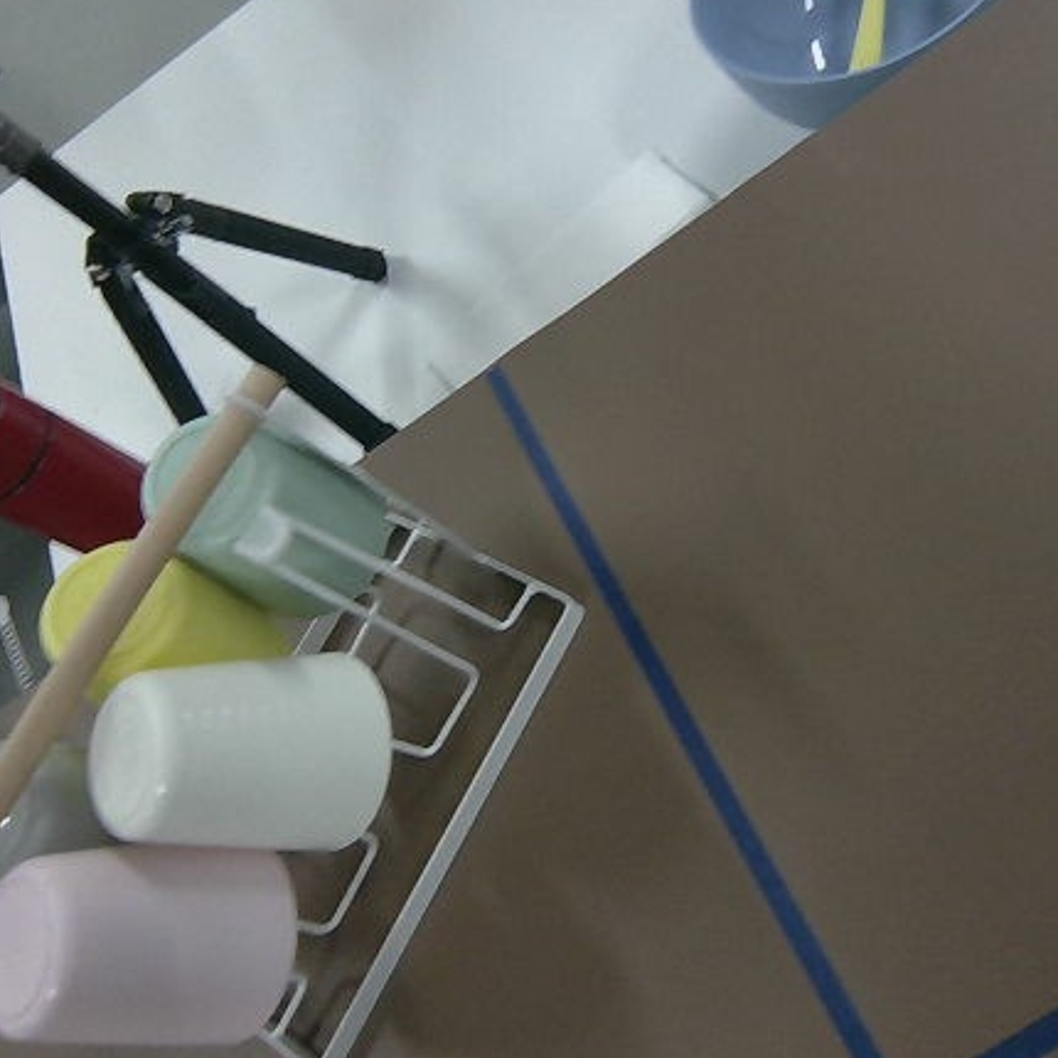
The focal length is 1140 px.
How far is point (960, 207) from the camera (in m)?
0.533
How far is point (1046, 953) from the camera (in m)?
0.391
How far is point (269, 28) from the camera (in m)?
1.041
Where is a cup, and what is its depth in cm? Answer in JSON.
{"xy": [232, 754], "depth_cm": 39.2}
